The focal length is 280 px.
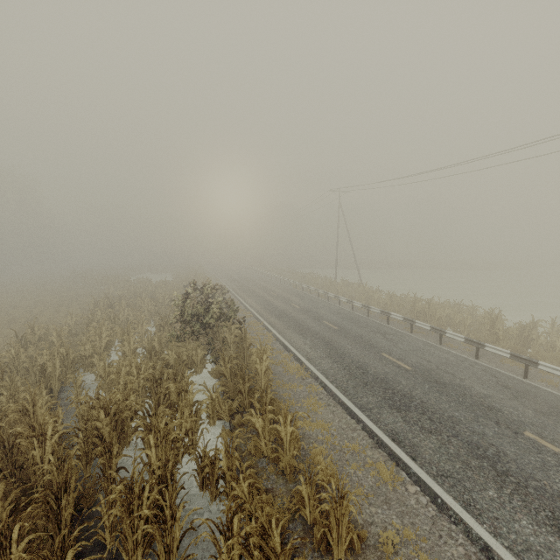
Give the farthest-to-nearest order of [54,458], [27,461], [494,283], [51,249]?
[51,249] → [494,283] → [54,458] → [27,461]

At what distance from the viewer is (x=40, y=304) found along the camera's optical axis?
23922mm

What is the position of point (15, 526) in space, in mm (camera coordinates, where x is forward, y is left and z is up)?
(3992, 3774, -3512)

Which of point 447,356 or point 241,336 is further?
point 447,356

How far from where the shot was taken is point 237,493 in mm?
5520

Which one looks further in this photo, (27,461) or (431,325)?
(431,325)

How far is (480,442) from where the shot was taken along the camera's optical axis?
23.9ft

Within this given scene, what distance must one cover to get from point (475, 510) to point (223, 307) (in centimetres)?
1575

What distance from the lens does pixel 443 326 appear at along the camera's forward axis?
656 inches

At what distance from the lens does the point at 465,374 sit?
1102 centimetres

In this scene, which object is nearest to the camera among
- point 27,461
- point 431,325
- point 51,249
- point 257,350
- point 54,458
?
point 27,461

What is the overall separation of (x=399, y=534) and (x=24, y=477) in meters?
7.87

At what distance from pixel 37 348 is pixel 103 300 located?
6.73 metres

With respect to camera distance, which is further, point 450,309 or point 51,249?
point 51,249
